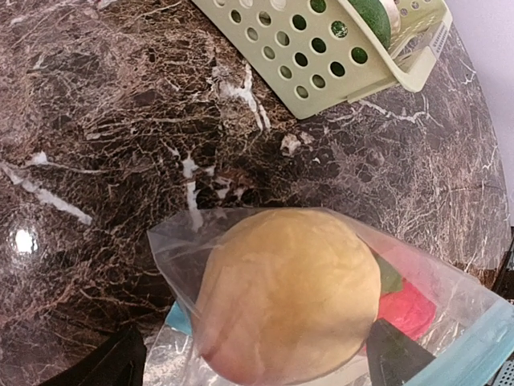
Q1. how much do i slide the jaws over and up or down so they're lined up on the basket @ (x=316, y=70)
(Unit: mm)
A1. right: 31 mm, then up: 92 mm

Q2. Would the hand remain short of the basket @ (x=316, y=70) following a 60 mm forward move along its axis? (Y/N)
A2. Y

